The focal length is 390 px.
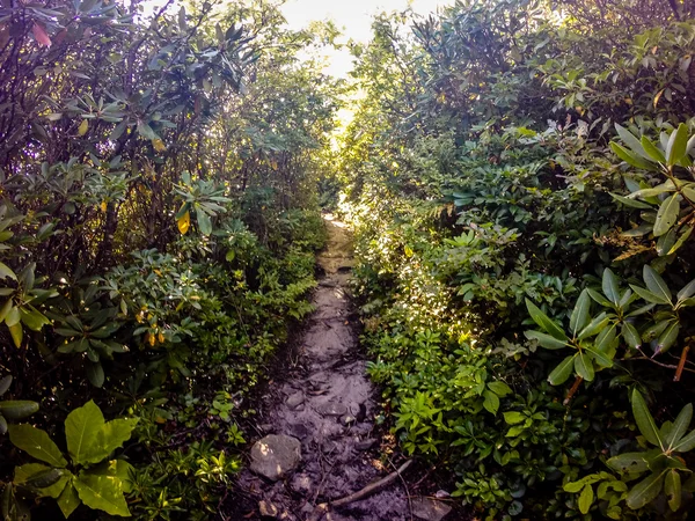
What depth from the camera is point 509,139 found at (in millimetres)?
3650

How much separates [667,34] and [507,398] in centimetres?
259

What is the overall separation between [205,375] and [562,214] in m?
3.03

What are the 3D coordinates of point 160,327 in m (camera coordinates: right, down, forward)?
(-1.15, 0.41, 2.38)

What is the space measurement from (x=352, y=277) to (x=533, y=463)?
11.7 ft

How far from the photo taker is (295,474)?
2.93 meters

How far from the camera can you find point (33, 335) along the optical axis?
196 centimetres

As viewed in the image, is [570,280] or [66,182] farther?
[570,280]

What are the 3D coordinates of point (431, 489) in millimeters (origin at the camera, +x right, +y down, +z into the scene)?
(595, 1620, 2740)

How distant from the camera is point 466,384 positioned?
2.58m

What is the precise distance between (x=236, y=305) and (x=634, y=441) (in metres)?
3.31

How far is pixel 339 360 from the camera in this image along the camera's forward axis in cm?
432

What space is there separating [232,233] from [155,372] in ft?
5.44

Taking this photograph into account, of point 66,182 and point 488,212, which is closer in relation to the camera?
point 66,182

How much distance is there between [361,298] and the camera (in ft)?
17.5

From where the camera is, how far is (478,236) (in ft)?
9.30

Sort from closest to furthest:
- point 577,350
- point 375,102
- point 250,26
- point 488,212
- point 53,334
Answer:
1. point 577,350
2. point 53,334
3. point 488,212
4. point 250,26
5. point 375,102

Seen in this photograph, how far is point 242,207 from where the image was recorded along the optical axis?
469cm

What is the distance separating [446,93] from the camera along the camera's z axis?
4652mm

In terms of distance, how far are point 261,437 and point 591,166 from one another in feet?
10.2

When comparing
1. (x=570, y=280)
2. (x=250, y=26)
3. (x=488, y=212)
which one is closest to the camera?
(x=570, y=280)

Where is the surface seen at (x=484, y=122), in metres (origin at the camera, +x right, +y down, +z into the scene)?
(1.43, -1.44, 4.02)
